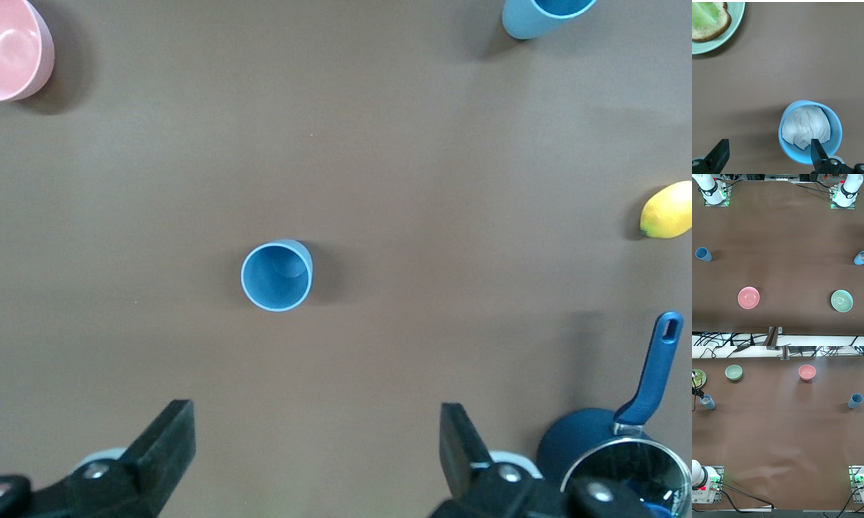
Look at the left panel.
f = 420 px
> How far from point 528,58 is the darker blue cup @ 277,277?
about 421 mm
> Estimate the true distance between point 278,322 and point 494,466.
about 496 mm
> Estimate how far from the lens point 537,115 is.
about 526 mm
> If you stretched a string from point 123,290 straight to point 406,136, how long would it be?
about 438 mm
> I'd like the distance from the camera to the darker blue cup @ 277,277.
about 561 mm
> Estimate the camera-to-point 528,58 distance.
about 513 mm
